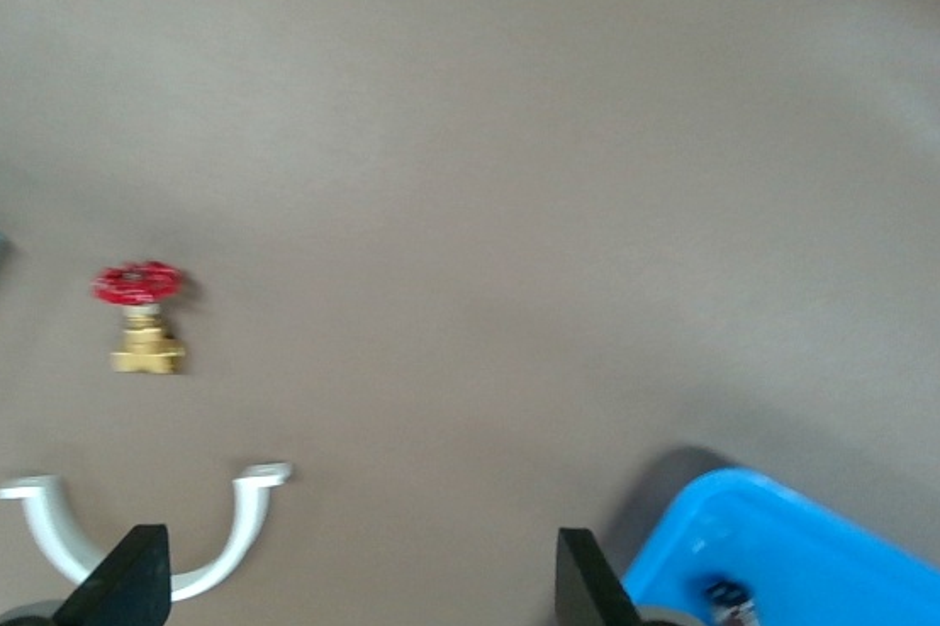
Input: What distance is the white curved bracket seen at 65,545 from the camera at?
Output: Estimated at 465 mm.
Input: Let me know the length of the red handle seen at 139,282.
Output: That's around 53 mm.
Input: How far does the red handle seen at 139,282 lie from the point of view of this shot?
Output: Around 415 mm.
